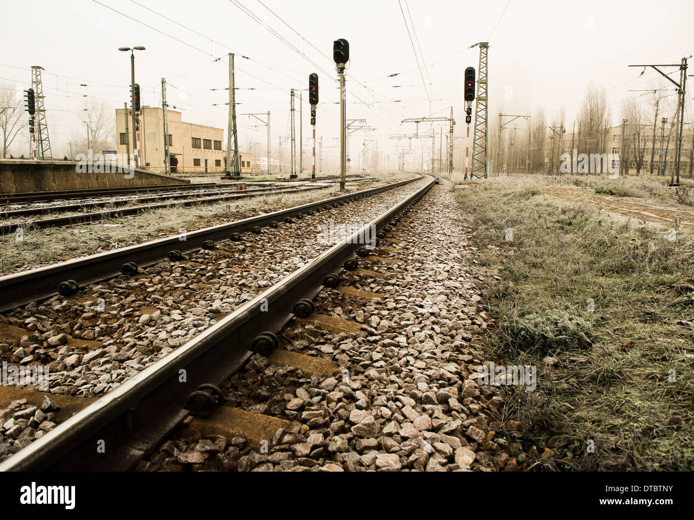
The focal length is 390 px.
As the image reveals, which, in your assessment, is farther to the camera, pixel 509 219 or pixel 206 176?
pixel 206 176

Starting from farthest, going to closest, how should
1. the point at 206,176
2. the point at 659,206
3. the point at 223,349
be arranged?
the point at 206,176 → the point at 659,206 → the point at 223,349

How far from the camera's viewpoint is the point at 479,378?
2.29 metres

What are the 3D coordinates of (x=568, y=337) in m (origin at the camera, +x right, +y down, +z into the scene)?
(1.45, 0.51, 2.58)

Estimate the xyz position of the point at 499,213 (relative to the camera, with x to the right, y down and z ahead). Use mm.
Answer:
(3496, -1061, 9005)

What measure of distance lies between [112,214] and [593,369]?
8.03m

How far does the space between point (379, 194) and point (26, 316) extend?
13.4 m

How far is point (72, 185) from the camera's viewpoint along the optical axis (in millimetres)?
12862

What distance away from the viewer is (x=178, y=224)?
6.91m

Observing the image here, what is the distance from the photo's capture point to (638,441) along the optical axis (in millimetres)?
1625

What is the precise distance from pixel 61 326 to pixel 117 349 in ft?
2.22

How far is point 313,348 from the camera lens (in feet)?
8.47

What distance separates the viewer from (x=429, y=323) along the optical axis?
9.94 feet

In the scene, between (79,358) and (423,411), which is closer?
(423,411)

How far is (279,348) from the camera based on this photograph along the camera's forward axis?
2.54 meters

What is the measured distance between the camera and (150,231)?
6.19 m

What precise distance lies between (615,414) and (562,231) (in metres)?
5.02

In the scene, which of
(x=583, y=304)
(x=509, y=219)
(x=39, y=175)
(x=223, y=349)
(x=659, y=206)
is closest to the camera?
(x=223, y=349)

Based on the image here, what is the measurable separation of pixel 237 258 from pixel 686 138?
270 feet

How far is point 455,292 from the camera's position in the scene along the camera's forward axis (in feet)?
12.5

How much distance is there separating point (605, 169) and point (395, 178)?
32929mm

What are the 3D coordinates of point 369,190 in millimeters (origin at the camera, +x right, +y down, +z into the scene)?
(838, -2630, 14938)

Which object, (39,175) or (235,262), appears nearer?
(235,262)
